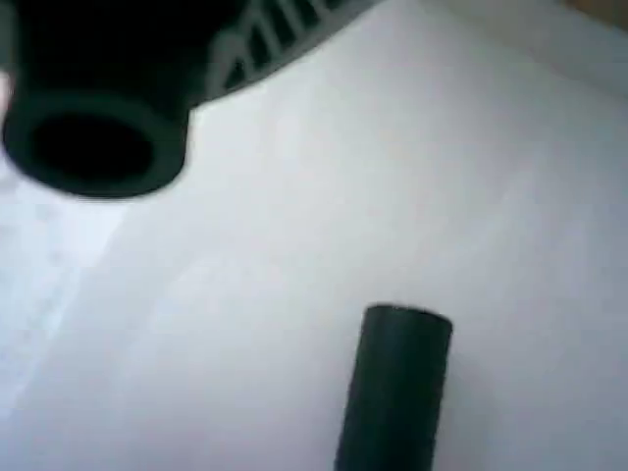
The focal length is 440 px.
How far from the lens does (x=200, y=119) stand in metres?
0.208

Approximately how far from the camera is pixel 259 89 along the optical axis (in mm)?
208

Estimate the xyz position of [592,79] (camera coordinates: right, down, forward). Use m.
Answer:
(0.138, -0.072, 0.216)

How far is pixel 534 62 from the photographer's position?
213 mm

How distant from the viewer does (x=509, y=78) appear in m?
0.214

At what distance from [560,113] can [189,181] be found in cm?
18.3

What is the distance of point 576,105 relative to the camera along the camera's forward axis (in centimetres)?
21.8

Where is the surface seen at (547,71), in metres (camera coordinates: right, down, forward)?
(0.114, -0.076, 0.215)

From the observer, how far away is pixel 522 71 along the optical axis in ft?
0.702

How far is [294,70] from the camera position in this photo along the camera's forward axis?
20.6cm

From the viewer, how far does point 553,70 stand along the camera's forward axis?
0.704 feet

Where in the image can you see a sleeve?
(93, 147)
